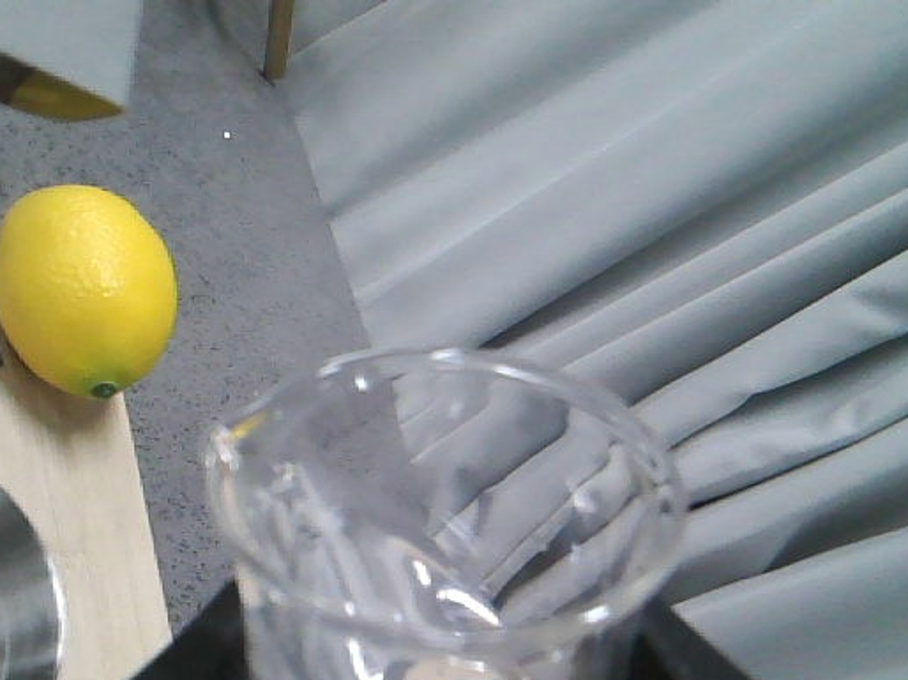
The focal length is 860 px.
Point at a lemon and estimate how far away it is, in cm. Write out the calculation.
Location: (80, 269)
Endpoints: (83, 186), (83, 394)
Span in the image = 394 - 186 = 208 px
True span ~ 7.7 cm
Distance = focal length * true span / span in the image = 860 * 7.7 / 208 = 31.8 cm
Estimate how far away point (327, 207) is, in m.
0.80
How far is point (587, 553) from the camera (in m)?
0.13
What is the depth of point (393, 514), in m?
0.15
